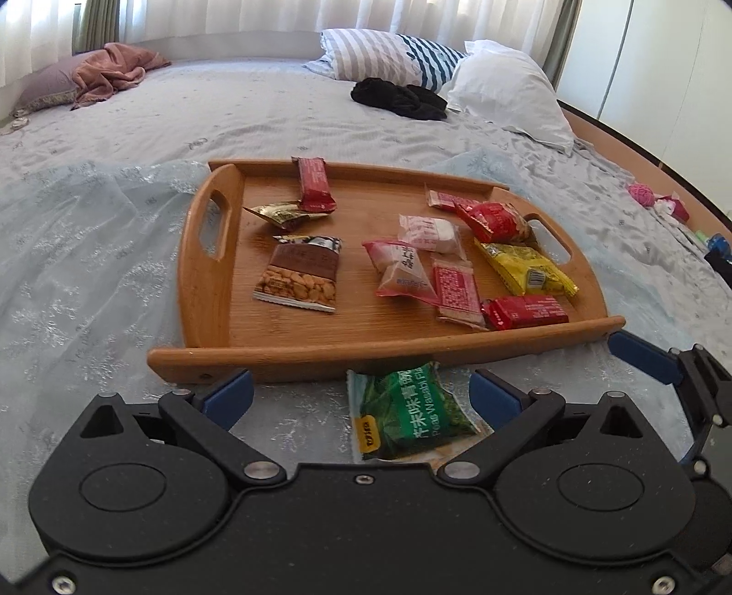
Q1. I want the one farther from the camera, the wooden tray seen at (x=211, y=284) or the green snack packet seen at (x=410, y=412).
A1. The wooden tray

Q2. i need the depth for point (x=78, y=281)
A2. Approx. 0.193 metres

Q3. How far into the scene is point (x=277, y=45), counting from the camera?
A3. Approx. 1.217 metres

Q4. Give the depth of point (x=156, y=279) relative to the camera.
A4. Approx. 0.215 metres

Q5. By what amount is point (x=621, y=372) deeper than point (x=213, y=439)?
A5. Approx. 0.162 metres

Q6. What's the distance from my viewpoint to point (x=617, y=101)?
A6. Approx. 0.984 metres

